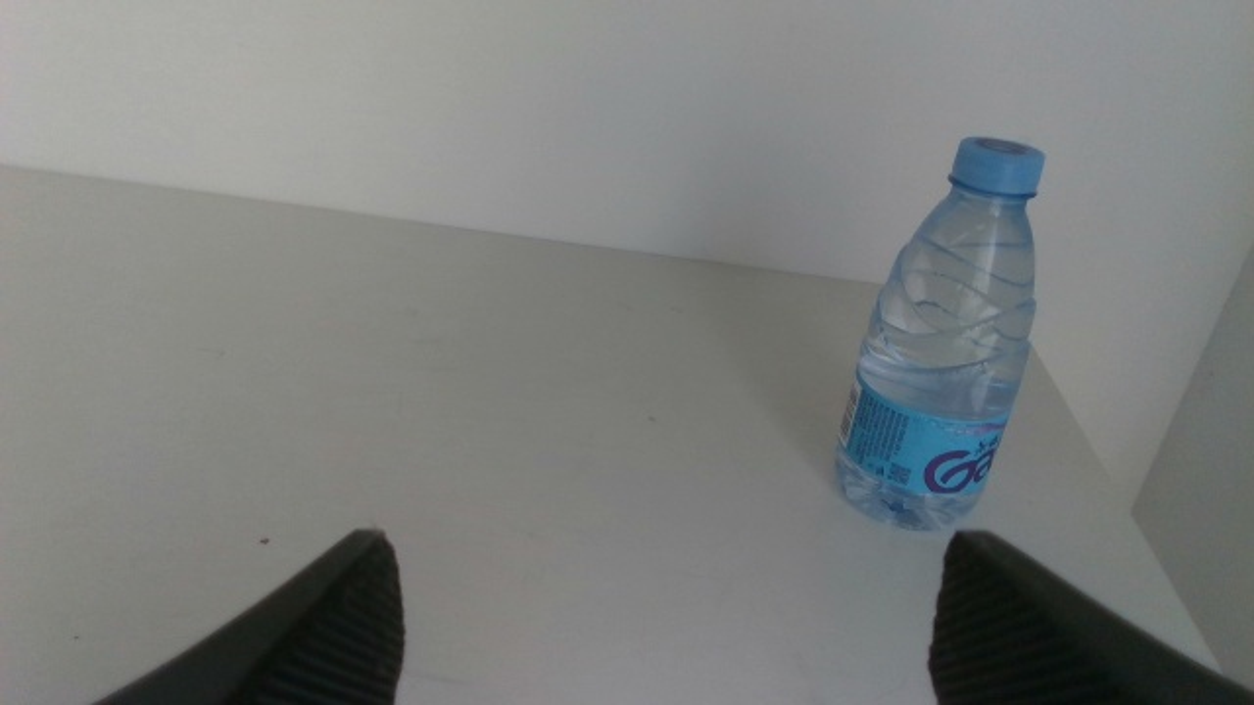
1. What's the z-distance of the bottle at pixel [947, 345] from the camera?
34.4 centimetres
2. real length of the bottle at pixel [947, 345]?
16.3 centimetres
